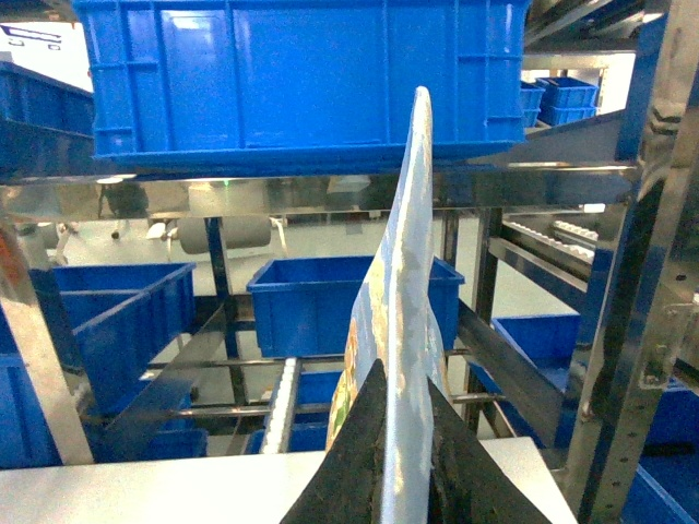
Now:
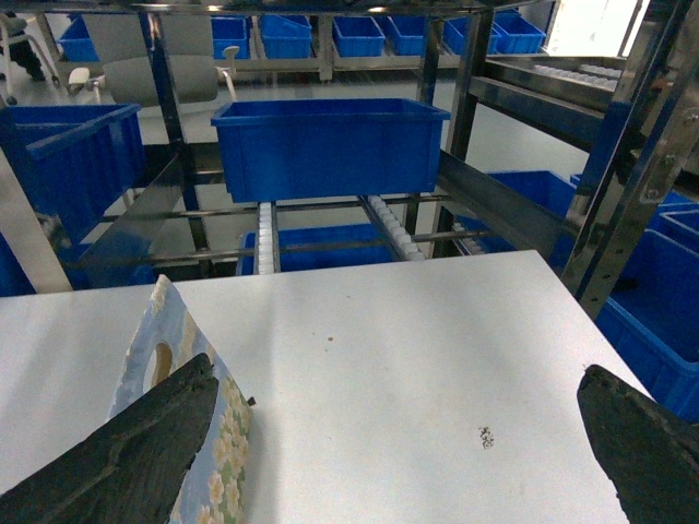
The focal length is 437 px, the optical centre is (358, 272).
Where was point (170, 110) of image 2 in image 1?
[220, 267]
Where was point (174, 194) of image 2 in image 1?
[216, 342]
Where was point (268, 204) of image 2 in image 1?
[293, 361]
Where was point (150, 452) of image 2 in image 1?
on the gripper
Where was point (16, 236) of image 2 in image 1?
[54, 417]
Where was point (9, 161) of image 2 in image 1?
[58, 360]
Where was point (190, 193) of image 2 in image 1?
[231, 339]
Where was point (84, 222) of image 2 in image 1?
[128, 377]
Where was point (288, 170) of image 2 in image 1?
[313, 329]
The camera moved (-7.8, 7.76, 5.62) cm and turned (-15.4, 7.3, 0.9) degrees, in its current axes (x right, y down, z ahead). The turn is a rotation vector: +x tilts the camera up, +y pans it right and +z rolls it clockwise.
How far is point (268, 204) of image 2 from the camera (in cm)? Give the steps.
Match in image 1: (293, 361)
Lens distortion: small
With the camera's turn undone = (293, 361) rotated by (15.4, -7.3, -0.9) degrees = (237, 244)
Shift in y = 244 − 204 = 40 px
Pixels from centre = 244 − 272 = -28 px
Depth = (focal length × move down − pixels from centre × move ahead) / shift = (437 × 7.76 − (-28) × 5.62) / 40 = (3391.12 − (-157.36)) / 40 = 3548.48 / 40 = 88.7 cm
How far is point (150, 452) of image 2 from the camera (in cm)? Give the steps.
Match in image 1: it moves with the camera, so can't triangulate
Depth by eye ≈ 7.5 cm
